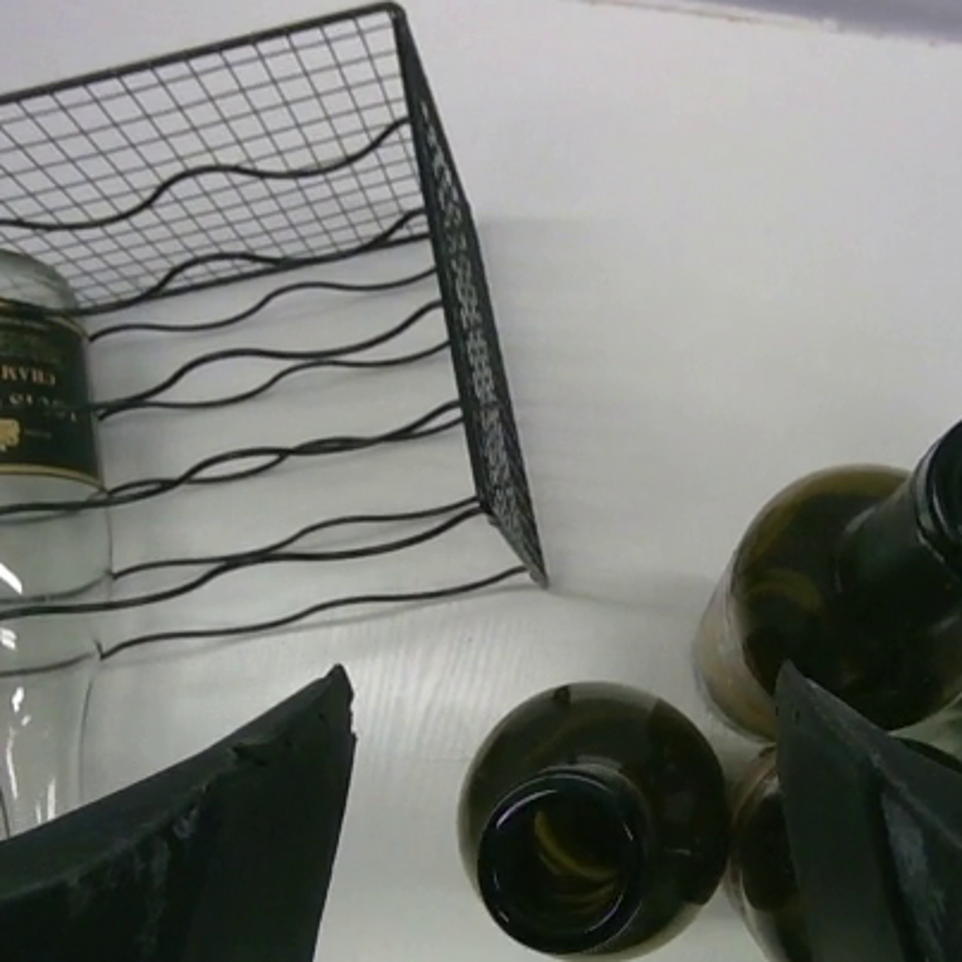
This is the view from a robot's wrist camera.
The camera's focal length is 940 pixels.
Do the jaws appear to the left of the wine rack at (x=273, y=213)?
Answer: no
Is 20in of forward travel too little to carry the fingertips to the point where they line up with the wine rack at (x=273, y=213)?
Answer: no
